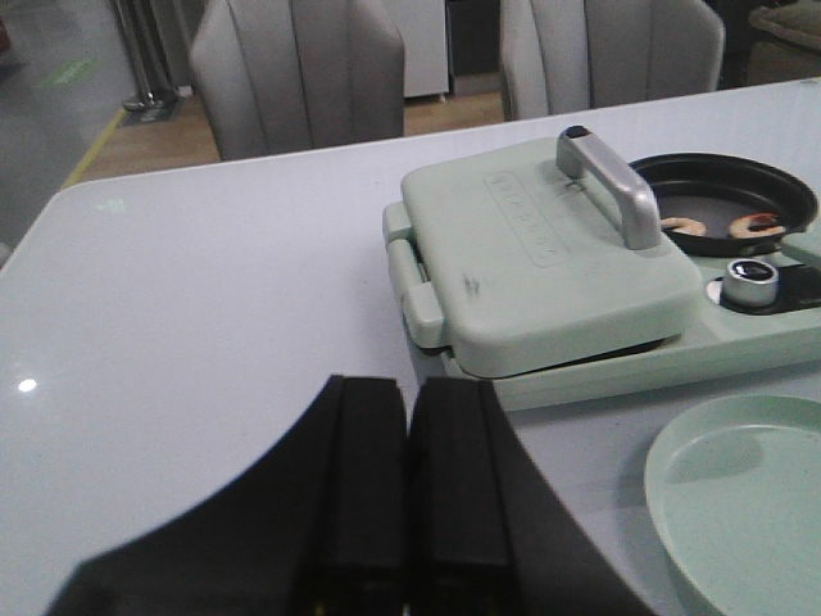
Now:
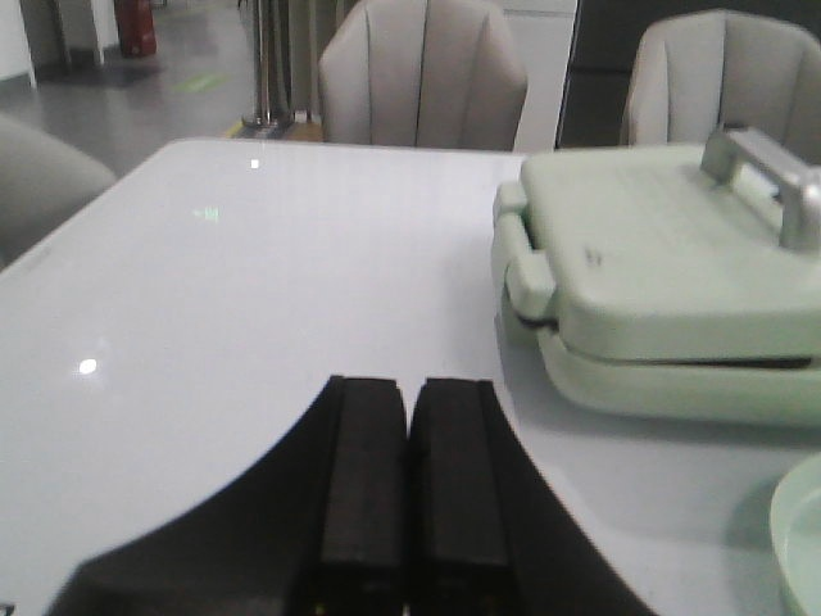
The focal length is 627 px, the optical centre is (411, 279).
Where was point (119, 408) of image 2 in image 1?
[74, 508]
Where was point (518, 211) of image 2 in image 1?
[404, 235]
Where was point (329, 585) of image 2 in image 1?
on the gripper
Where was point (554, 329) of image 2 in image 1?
[450, 353]
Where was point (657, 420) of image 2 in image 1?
[551, 405]
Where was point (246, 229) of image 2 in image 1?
[154, 280]
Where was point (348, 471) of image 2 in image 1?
on the gripper
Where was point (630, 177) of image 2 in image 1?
[497, 185]
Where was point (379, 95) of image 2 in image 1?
[260, 78]
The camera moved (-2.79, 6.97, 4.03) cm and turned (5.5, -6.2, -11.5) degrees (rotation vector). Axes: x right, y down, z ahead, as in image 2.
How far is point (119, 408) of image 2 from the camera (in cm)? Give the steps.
In image 1: (74, 508)
Lens distortion: small
Without the rotation = (74, 508) rotated by (-5.5, 6.2, 11.5) degrees = (104, 499)
Parallax in y = 499 − 408 = 91 px
Pixels from centre = 499 − 279 = 220 px
Depth = (focal length × move down − pixels from centre × move ahead) ÷ parallax = (627 × 6.97 − 220 × 4.03) ÷ 91 = (4370.19 − 886.6) ÷ 91 = 3483.59 ÷ 91 = 38.3 cm
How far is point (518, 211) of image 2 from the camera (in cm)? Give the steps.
In image 1: (404, 235)
Lens distortion: small
Without the rotation = (404, 235) rotated by (-5.5, 6.2, 11.5) degrees = (475, 301)
Parallax in y = 301 − 211 = 90 px
Pixels from centre = 301 − 279 = 22 px
Depth = (focal length × move down − pixels from centre × move ahead) ÷ parallax = (627 × 6.97 − 22 × 4.03) ÷ 90 = (4370.19 − 88.66) ÷ 90 = 4281.53 ÷ 90 = 47.6 cm
